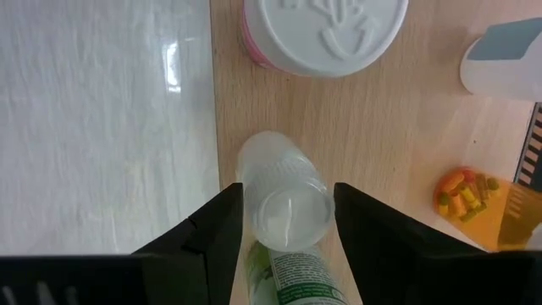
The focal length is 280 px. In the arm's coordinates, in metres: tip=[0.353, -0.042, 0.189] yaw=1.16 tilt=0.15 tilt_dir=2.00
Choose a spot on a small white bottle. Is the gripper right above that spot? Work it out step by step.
Small white bottle: at (289, 200)
Going straight down, the gripper lands at: (295, 198)
Offset right in the image ≈ -0.005 m
Offset up in the image ≈ 0.004 m
Image right, in the arm's axes = (cos(yaw), sin(yaw)) = (cos(1.16), sin(1.16)) = (0.399, 0.917)
Image up, in the arm's axes = (-sin(yaw), cos(yaw)) = (-0.917, 0.399)
Move = offset right * image right + offset up * image up = -0.005 * (0.399, 0.917) + 0.004 * (-0.917, 0.399) = (-0.006, -0.003) m
Goal = tip + move = (0.353, -0.042) + (-0.006, -0.003) = (0.347, -0.045) m
Length of the move = sqrt((-0.006)^2 + (-0.003)^2) = 0.007 m
Lined up (within 0.02 m)? 0.007 < 0.02, so yes
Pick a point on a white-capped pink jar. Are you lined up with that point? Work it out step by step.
White-capped pink jar: at (320, 38)
Going straight down, the gripper lands at: (295, 198)
Offset right in the image ≈ -0.002 m
Offset up in the image ≈ 0.055 m
Image right, in the arm's axes = (cos(yaw), sin(yaw)) = (cos(1.16), sin(1.16)) = (0.399, 0.917)
Image up, in the arm's axes = (-sin(yaw), cos(yaw)) = (-0.917, 0.399)
Move = offset right * image right + offset up * image up = -0.002 * (0.399, 0.917) + 0.055 * (-0.917, 0.399) = (-0.051, 0.020) m
Goal = tip + move = (0.353, -0.042) + (-0.051, 0.020) = (0.302, -0.022) m
Length of the move = sqrt((-0.051)^2 + 0.020^2) = 0.055 m
Lined up (within 0.02 m)? 0.055 >= 0.02, so no
